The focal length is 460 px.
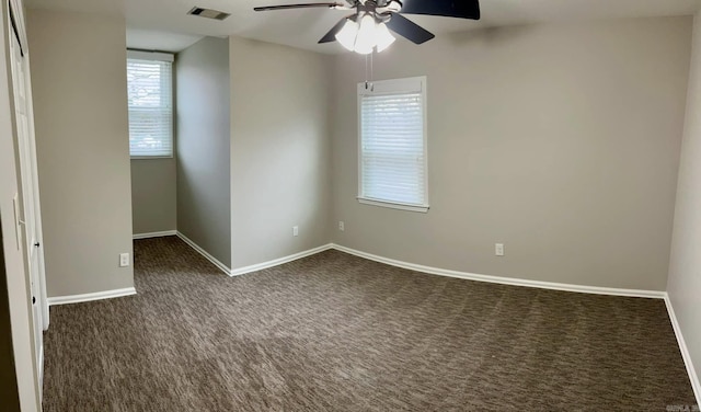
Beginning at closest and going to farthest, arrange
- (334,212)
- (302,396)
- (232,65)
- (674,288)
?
(302,396)
(674,288)
(232,65)
(334,212)

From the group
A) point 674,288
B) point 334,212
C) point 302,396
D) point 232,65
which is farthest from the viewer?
point 334,212

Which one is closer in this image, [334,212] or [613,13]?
[613,13]

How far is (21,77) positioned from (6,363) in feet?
8.26

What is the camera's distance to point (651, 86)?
370 centimetres

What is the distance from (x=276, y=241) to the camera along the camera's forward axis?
5.07 m

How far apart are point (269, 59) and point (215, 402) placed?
3.45 meters

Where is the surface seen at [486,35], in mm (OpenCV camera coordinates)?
(1270, -1586, 4238)

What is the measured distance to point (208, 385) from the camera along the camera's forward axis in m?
2.66

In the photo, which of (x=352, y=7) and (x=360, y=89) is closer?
(x=352, y=7)

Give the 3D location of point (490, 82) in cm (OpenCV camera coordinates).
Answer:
(131, -116, 427)

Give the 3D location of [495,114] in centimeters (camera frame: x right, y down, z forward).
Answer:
(136, -86, 428)

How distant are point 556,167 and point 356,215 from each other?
2.29 m

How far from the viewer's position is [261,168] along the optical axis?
15.8 ft

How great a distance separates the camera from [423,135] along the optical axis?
4.71 metres

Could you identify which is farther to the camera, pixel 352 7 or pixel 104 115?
pixel 104 115

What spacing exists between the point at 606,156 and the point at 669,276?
112cm

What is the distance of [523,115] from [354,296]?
2.25m

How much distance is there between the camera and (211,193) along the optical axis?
5062 mm

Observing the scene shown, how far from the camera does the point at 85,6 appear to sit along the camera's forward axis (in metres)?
3.44

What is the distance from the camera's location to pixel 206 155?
515 cm

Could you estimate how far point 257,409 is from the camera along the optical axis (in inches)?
95.9

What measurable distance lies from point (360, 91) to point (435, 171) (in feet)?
4.27
